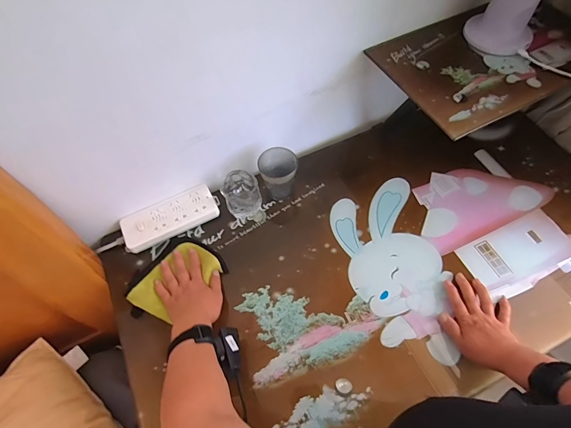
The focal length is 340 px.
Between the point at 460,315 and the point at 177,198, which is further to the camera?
the point at 177,198

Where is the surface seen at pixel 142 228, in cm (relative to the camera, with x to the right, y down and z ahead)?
(-28.2, 2.8, 66.3)

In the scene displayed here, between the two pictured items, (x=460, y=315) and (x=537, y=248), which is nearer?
(x=460, y=315)

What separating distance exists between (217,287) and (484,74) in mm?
600

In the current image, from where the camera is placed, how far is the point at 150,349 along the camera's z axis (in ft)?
1.86

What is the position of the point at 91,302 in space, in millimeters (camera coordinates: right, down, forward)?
(-405, 185, 703)

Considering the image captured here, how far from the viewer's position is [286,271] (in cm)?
63.9

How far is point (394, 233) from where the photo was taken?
67.2 cm

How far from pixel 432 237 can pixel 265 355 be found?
393 mm

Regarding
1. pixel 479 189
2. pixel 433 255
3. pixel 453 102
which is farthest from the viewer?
pixel 479 189

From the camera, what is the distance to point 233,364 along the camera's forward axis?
0.48 meters

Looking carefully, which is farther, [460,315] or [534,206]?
[534,206]

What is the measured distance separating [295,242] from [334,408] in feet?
0.96

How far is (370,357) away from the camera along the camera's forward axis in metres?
0.56

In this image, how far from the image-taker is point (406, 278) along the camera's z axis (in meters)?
0.63

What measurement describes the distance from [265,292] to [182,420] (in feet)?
0.99

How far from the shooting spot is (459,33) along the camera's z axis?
0.62m

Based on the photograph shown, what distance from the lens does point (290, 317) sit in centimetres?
59.8

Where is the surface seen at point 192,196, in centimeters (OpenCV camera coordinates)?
(-19.1, -3.6, 69.3)

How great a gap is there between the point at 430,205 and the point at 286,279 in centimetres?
34.0

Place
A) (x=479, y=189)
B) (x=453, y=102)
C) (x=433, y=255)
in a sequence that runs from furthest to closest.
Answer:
(x=479, y=189) > (x=433, y=255) > (x=453, y=102)

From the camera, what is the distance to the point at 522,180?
728mm

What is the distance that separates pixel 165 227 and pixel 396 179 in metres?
0.49
